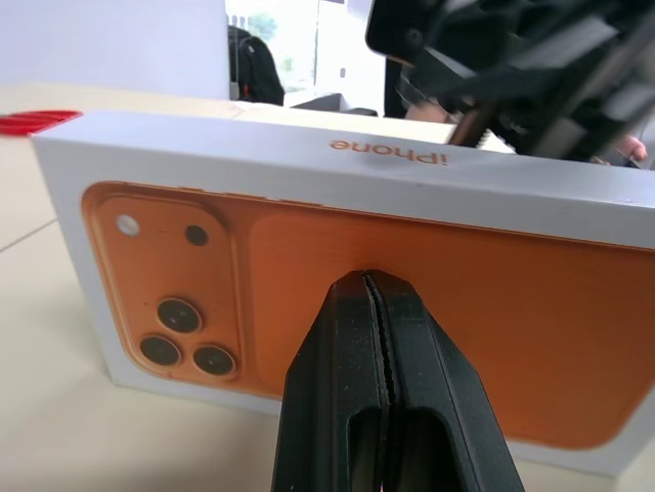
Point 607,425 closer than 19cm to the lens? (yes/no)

Yes

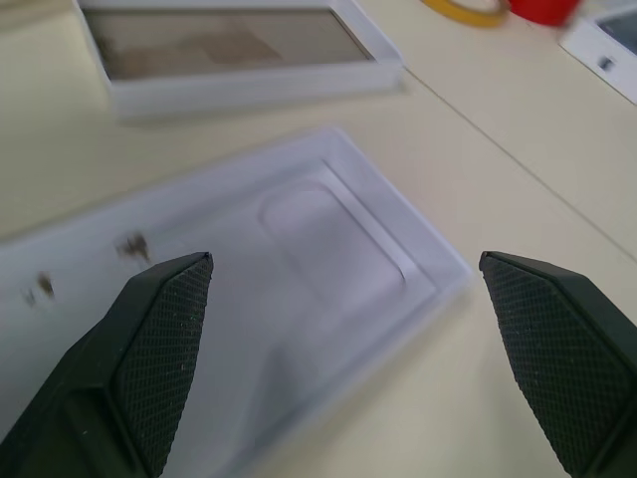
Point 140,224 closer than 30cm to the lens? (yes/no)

Yes

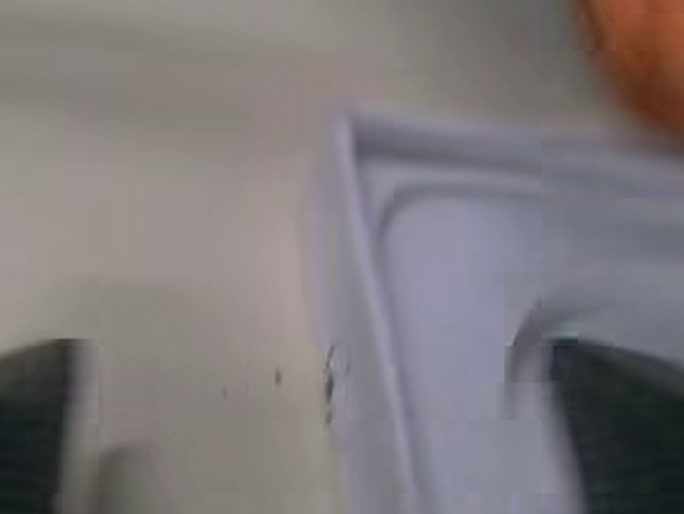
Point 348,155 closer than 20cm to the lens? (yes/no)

Yes

